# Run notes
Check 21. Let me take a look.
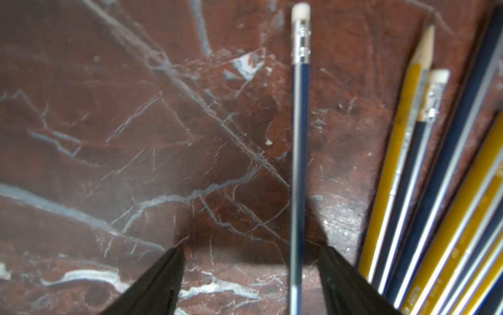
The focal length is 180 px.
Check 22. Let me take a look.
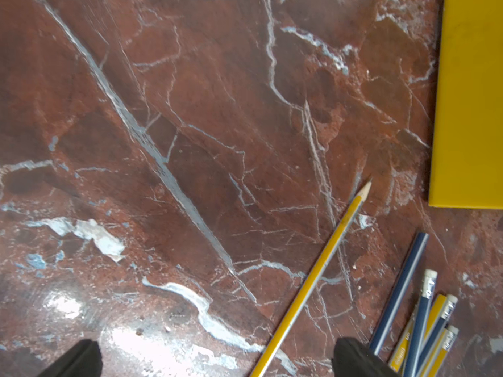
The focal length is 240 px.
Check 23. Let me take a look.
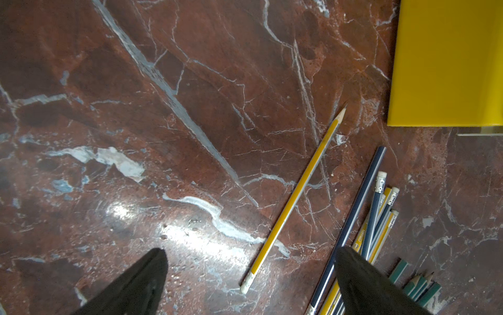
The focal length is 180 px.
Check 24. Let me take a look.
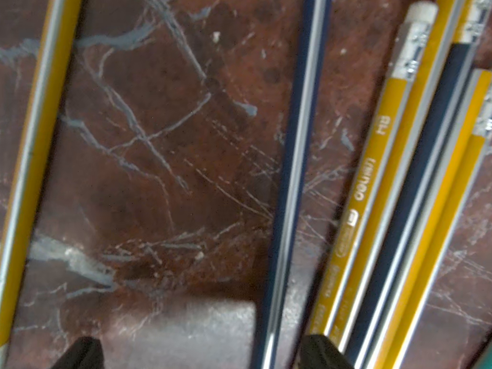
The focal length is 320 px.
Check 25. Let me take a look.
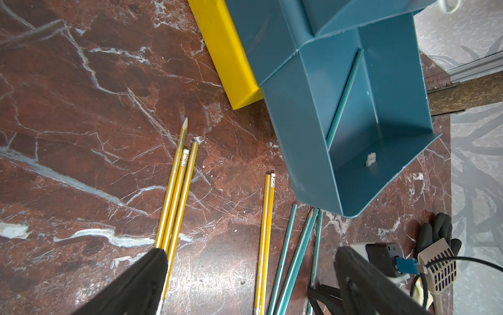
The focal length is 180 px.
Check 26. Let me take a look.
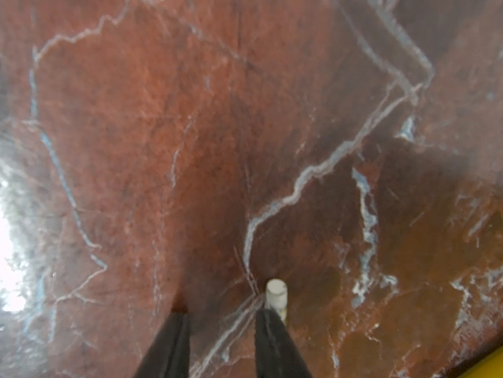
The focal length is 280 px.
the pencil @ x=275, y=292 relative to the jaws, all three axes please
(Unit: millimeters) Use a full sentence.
The three-part move needed to put the fingertips on the pencil @ x=275, y=292 is 18 mm right, 7 mm up and 7 mm forward.
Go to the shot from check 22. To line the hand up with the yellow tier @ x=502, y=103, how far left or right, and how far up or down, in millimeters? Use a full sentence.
For a straight-on approach to the yellow tier @ x=502, y=103, shift the end effector 166 mm right and 78 mm up.
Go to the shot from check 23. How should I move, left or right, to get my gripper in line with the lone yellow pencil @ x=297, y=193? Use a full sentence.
Aligning the TCP with the lone yellow pencil @ x=297, y=193 requires a shift to the right.
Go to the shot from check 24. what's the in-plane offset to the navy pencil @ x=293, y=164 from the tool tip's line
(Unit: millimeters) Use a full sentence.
The lateral and vertical move bringing the gripper in line with the navy pencil @ x=293, y=164 is 28 mm right and 46 mm up.
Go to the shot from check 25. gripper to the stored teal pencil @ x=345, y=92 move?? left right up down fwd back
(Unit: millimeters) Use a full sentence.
The end effector reaches the stored teal pencil @ x=345, y=92 with its fingertips after moving 123 mm right, 55 mm up and 175 mm forward.
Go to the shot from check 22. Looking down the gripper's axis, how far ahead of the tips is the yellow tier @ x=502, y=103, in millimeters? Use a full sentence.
Ignoring sideways offset, the yellow tier @ x=502, y=103 is ahead of the fingertips along the gripper's pointing direction by 90 mm.
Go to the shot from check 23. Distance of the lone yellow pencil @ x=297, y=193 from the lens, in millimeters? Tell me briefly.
The depth of the lone yellow pencil @ x=297, y=193 is 160 mm.
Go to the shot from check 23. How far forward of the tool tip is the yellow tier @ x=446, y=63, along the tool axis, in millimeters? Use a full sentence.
The forward offset of the yellow tier @ x=446, y=63 from the gripper's fingertips along the approach axis is 80 mm.
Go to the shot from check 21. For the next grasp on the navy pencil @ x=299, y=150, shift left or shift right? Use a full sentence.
Relative to the end effector, the navy pencil @ x=299, y=150 falls on the right.
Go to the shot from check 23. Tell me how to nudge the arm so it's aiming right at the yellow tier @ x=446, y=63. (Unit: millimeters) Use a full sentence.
The end effector points straight at the yellow tier @ x=446, y=63 after shifting 142 mm right and 87 mm up.
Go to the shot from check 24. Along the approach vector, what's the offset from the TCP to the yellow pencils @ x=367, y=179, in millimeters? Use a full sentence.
Along the tool axis, the yellow pencils @ x=367, y=179 sit beyond the tool tip by 22 mm.
